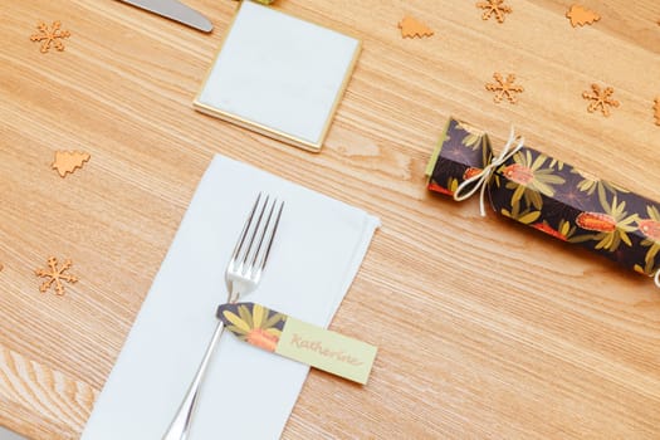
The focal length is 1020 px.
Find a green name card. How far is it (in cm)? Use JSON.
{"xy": [299, 341], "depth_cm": 66.5}
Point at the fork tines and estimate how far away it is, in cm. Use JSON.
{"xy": [257, 236], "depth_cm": 68.4}
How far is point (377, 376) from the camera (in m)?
0.667
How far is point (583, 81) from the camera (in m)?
0.728
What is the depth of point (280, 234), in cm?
68.6
